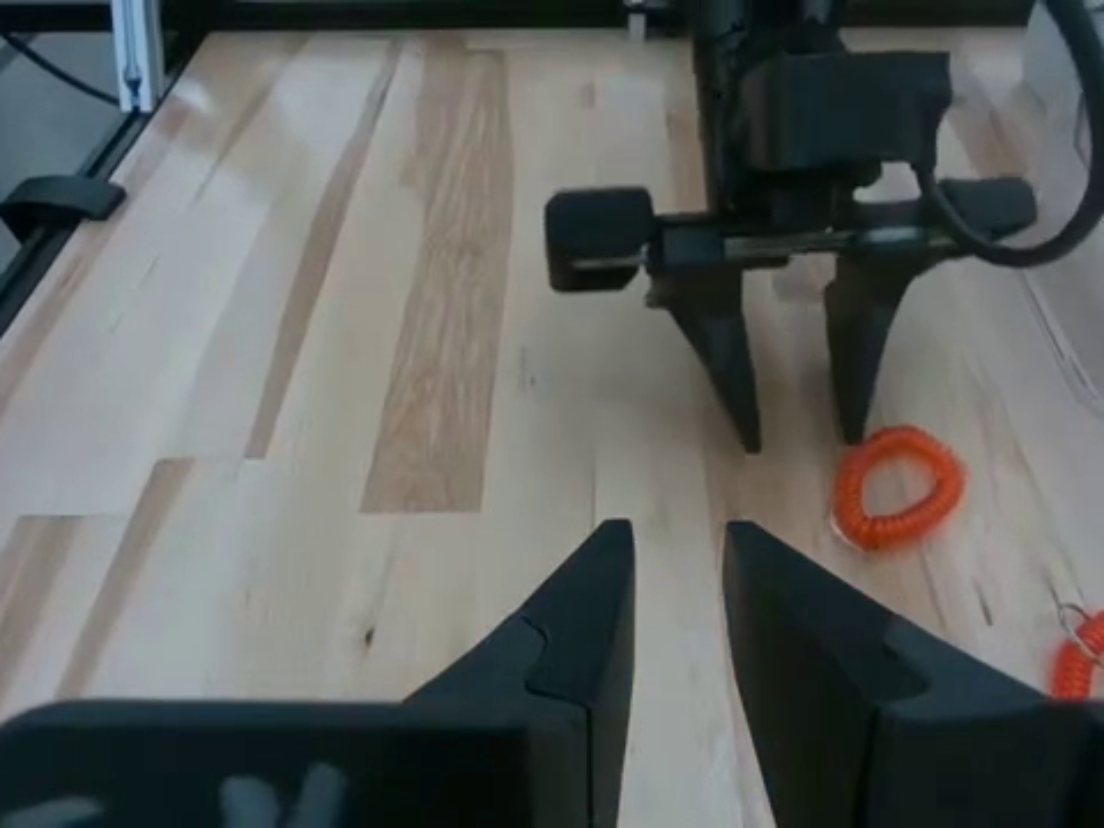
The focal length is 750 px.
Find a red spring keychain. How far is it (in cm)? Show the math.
Pixel: (872, 530)
Opposite edges: (860, 447), (926, 530)
Size in the image = √((926 − 860)² + (530 − 447)²) = 106 px
Physical size ≈ 4.1 cm
Distance from the camera = focal length × physical size / size in the image = 750 × 4.1 / 106 = 29.0 cm
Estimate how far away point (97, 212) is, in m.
0.390
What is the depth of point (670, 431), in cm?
30.8
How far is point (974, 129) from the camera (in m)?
0.453
